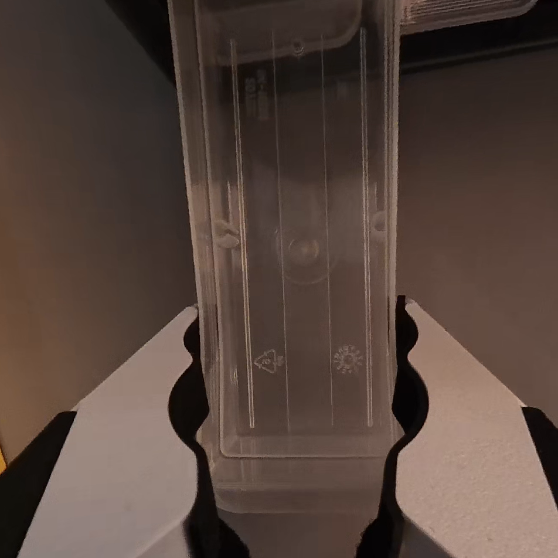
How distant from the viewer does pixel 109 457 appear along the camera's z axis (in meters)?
0.080

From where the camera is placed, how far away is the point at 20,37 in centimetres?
23.0

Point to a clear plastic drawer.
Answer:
(291, 181)

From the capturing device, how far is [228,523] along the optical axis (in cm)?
23.2

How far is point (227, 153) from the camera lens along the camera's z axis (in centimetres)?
14.9

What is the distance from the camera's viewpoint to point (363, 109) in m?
0.148

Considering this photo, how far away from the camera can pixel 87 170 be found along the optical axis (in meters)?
0.230

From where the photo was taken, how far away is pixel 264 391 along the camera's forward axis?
150 mm

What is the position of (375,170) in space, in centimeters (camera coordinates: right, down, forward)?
(3.0, -3.0, 14.6)

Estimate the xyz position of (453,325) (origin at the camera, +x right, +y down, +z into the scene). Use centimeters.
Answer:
(8.5, 2.4, 22.1)

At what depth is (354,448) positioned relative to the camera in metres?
0.140
